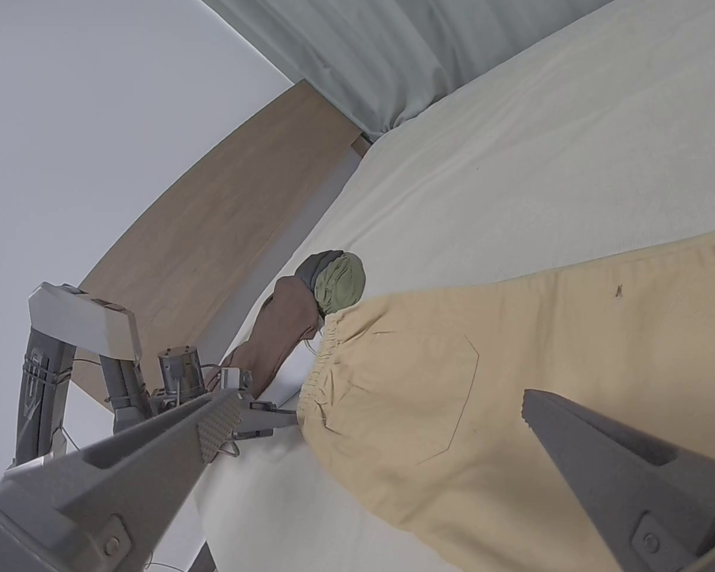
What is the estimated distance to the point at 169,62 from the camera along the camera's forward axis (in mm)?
975

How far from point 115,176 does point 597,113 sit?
4.331 feet

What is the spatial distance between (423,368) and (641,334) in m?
0.193

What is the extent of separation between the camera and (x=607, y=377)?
169mm

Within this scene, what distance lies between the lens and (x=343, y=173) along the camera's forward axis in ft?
4.310

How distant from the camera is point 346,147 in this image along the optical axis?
132.7cm

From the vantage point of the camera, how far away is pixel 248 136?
1095 millimetres

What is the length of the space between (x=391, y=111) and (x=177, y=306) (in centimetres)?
115.6

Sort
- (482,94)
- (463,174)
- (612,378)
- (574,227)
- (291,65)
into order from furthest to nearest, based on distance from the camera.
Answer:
(291,65), (482,94), (463,174), (574,227), (612,378)

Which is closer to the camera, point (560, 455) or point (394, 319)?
point (560, 455)

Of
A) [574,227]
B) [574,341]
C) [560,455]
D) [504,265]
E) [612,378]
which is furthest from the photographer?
[504,265]

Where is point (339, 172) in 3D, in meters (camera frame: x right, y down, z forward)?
(-0.086, -0.498, 1.297)

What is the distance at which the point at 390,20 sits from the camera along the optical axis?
87.3cm

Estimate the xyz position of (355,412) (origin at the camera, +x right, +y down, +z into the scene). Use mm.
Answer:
(-3, 129, 308)

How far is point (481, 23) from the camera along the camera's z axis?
0.766m

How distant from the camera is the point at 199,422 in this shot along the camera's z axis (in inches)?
3.01

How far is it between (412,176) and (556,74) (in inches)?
16.15

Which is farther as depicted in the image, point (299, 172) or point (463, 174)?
point (299, 172)

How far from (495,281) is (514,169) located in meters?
0.209

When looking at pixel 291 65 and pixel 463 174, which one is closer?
pixel 463 174

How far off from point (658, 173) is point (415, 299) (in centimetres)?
28.7

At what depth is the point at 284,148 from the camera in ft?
3.842

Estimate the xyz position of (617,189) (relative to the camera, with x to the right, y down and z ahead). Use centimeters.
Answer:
(26.3, -9.0, 23.7)
